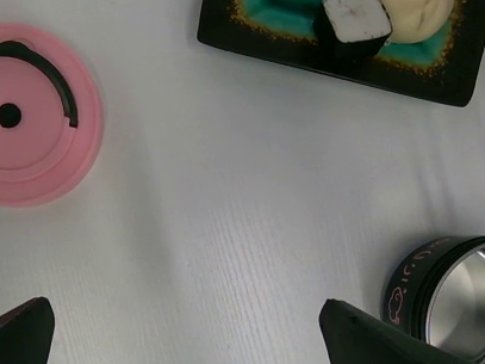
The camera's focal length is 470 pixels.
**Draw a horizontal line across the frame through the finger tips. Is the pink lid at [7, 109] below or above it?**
above

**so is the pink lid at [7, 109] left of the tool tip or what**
yes

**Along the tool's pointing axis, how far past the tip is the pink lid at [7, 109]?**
about 19.1 cm

